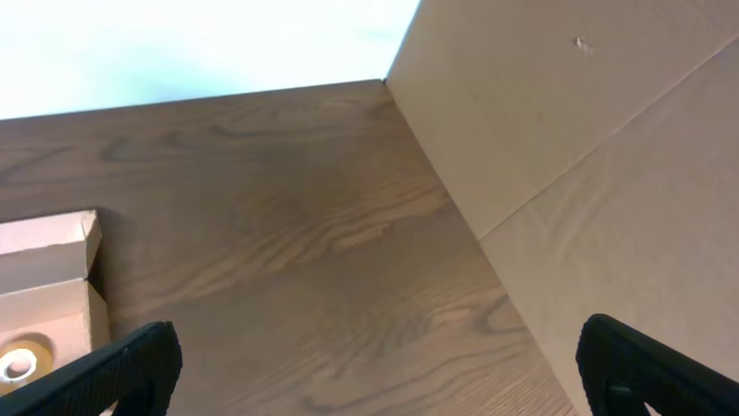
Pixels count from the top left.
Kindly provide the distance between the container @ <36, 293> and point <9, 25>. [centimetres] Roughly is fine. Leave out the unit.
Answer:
33
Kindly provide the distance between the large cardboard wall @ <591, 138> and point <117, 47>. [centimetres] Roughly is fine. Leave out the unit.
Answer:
67
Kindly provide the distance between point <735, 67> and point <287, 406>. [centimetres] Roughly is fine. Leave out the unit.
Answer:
62
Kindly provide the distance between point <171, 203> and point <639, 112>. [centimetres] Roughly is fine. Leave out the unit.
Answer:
64
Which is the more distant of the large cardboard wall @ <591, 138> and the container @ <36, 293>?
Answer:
large cardboard wall
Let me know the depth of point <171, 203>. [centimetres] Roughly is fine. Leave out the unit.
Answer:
59
